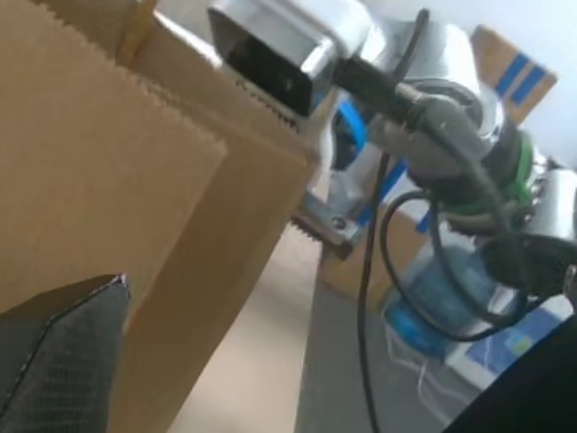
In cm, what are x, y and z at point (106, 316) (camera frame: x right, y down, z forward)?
(-2.6, 1.4, 9.0)

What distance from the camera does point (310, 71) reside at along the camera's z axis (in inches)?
9.08

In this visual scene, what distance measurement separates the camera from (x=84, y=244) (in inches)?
4.06

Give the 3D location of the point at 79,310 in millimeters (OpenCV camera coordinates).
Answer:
(-27, 12, 80)

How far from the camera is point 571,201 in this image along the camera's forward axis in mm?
370

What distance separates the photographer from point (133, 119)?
0.101m

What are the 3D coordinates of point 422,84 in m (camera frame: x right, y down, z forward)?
(0.061, -0.060, 0.290)

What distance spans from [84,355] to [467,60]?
27.8 centimetres

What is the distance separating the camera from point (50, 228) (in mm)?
104

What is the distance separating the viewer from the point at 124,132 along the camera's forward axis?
10.2cm

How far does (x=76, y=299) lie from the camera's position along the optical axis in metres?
0.082

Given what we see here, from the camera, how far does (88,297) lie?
0.085m

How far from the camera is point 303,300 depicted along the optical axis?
0.395m

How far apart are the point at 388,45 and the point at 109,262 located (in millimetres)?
221
